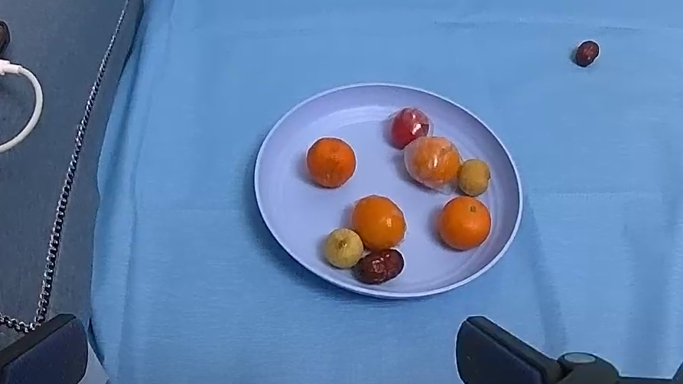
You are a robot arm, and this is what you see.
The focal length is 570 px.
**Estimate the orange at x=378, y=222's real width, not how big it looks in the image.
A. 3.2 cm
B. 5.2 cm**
A

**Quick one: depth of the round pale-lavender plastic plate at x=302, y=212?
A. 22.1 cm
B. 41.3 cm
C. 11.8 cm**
B

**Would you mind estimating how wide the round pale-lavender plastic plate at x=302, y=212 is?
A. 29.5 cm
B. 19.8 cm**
B

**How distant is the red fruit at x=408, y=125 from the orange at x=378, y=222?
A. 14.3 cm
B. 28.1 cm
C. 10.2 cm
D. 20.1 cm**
C

